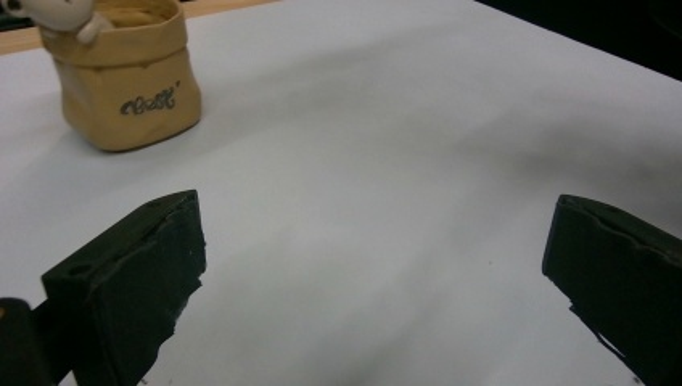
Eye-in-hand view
Operator: Estimate the camera's range to the tan pouch at pixel (127, 89).
Robot: 20.5cm
Operator: Estimate the camera's range to the point at (150, 242).
Robot: 6.9cm
Operator: Estimate the camera's range to the point at (102, 158).
Robot: 22.6cm
